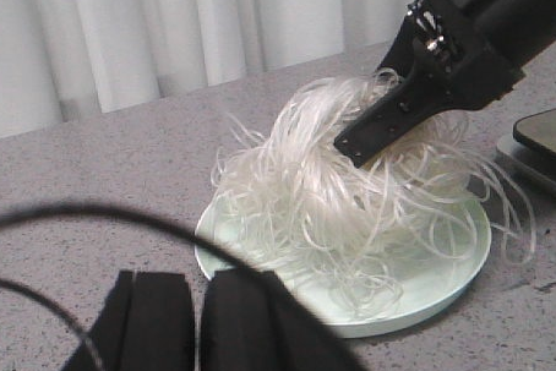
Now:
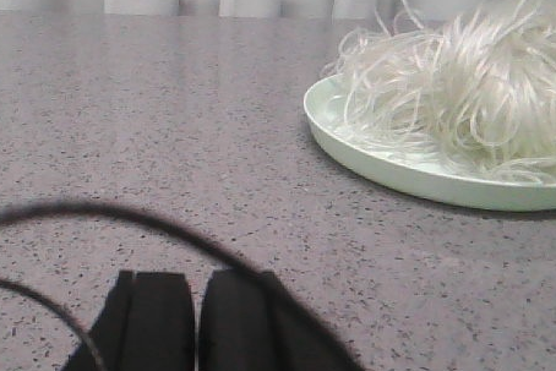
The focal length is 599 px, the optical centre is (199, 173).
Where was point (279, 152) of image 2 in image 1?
hidden
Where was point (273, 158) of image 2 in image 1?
hidden
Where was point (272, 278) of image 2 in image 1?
on the gripper
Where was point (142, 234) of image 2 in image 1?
out of view
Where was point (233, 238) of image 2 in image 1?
out of view
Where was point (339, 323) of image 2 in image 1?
out of view
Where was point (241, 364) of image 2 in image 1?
on the gripper
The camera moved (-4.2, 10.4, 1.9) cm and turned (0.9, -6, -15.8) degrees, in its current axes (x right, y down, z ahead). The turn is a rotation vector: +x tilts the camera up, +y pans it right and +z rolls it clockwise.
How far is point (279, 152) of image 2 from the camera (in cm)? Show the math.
In image 1: hidden, so can't triangulate
Depth by eye ~ 36.4 cm
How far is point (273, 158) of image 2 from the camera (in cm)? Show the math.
In image 1: hidden, so can't triangulate
Depth by eye ~ 35.5 cm
